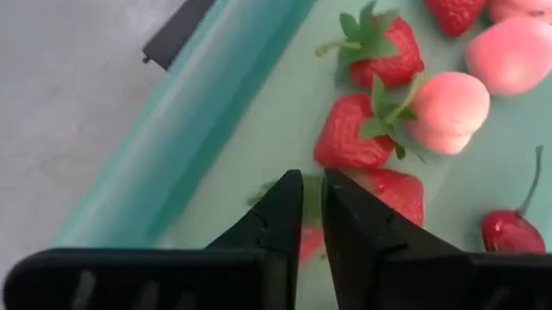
Q1. How far is the cherry near (513, 232) from where the fingertips are (m)? Reply in plain English.
A1. I estimate 0.09 metres.

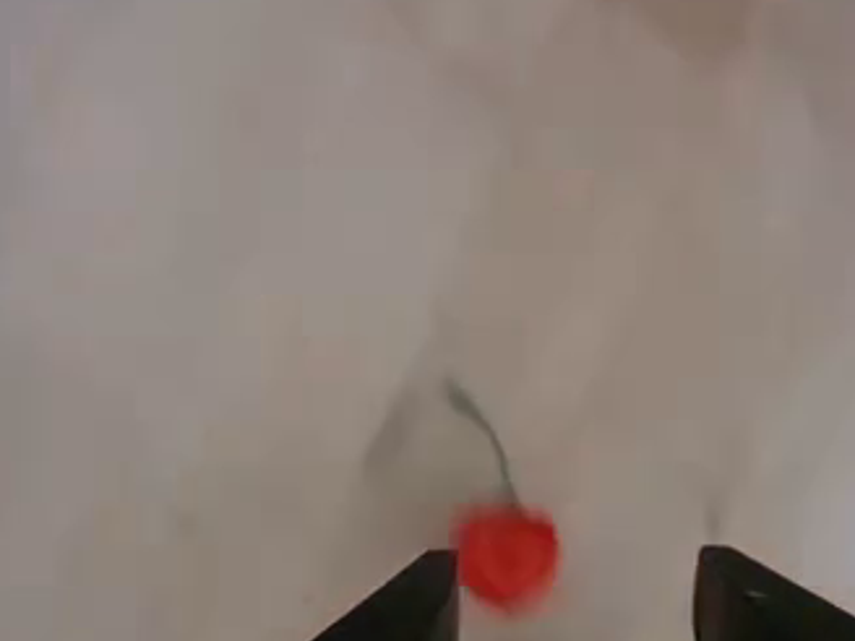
Q2. How far is the stem near (493, 439) from where the fingertips are (m)? Reply in plain English.
A2. I estimate 0.10 metres.

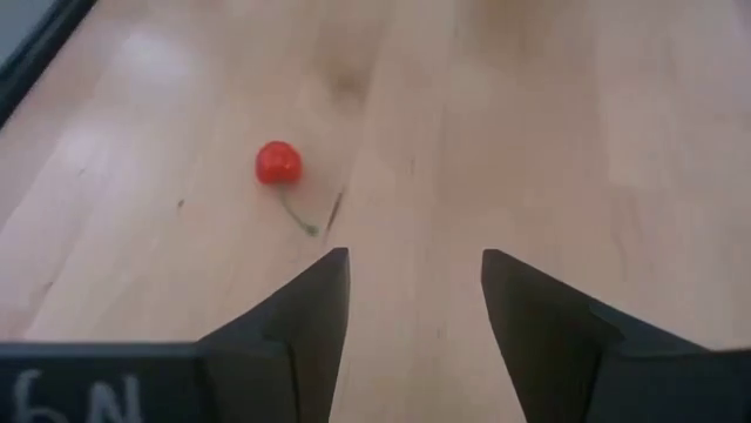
Q3. How far is the cherry near (278, 163) from where the fingertips are (m)? Reply in plain English.
A3. I estimate 0.13 metres.

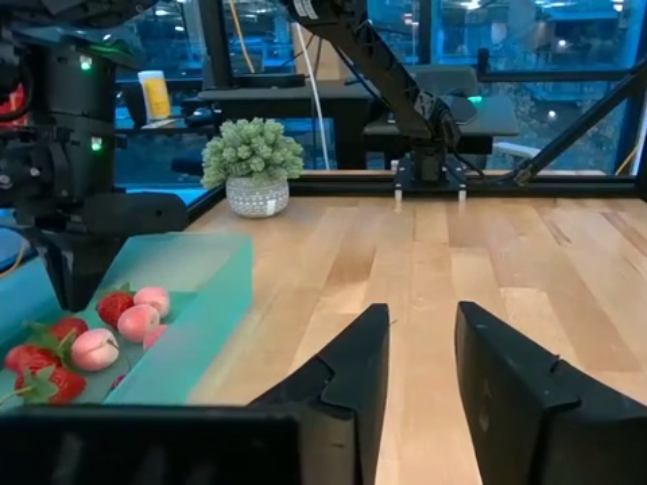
Q4. How far is the produce near (84, 342) from where the fingertips are (m)? Reply in plain English.
A4. I estimate 0.35 metres.

